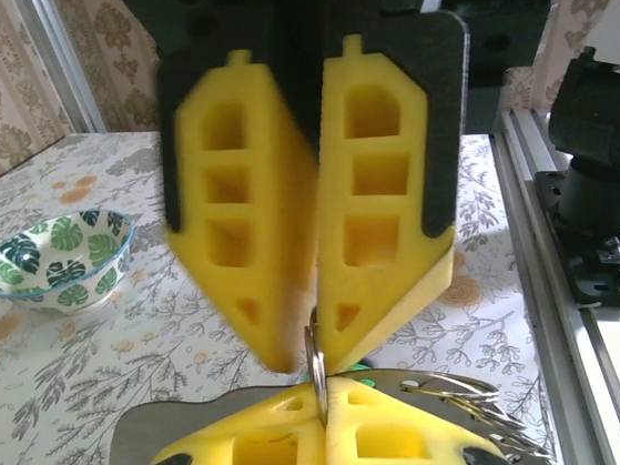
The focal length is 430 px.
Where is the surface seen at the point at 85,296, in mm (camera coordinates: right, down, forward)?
(-183, 53, 354)

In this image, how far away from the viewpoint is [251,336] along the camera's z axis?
0.290 feet

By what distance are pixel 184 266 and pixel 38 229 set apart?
0.39 meters

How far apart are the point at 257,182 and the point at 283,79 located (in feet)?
0.09

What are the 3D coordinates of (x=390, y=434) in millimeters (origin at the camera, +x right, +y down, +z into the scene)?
(13, 34, 70)

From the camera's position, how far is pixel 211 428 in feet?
0.23

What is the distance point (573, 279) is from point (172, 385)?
12.43 inches

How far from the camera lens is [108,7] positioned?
0.70 m

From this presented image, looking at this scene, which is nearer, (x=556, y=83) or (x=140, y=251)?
(x=140, y=251)

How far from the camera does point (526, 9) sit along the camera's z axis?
0.10 meters

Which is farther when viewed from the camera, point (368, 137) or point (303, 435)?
point (368, 137)

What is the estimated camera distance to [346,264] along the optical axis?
0.08 meters

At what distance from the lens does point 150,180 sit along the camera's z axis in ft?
1.94

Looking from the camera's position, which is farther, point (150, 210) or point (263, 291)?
point (150, 210)

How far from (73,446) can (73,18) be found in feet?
2.31

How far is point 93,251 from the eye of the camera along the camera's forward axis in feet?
1.39

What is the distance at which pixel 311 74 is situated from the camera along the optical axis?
0.12 meters

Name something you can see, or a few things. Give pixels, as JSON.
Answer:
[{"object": "keyring", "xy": [316, 365]}]
